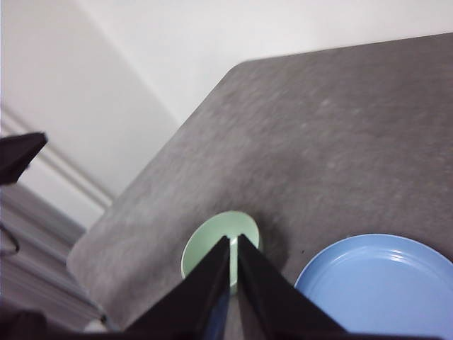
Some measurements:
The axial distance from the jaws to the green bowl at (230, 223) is 36 centimeters.
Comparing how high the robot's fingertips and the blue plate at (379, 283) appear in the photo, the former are higher.
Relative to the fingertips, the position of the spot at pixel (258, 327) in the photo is lower.
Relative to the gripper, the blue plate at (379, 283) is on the right.
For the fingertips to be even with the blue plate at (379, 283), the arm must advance 21 centimeters.
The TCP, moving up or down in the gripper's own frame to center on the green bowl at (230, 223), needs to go 20 centimeters down.
